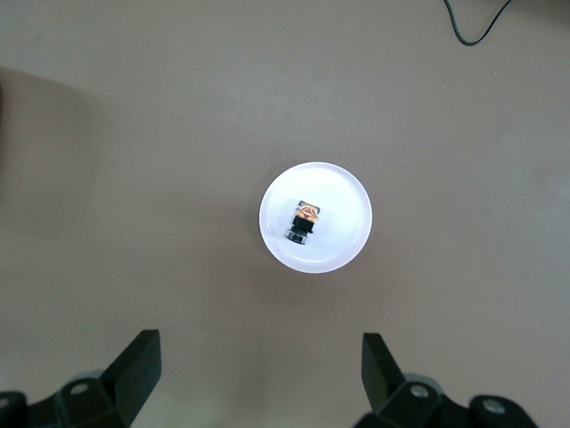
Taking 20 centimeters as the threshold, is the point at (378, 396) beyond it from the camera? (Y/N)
N.

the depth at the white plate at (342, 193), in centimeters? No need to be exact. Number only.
57

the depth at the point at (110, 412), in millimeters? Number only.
95

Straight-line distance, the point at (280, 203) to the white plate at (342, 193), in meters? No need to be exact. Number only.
0.10

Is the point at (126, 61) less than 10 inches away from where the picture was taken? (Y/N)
N.

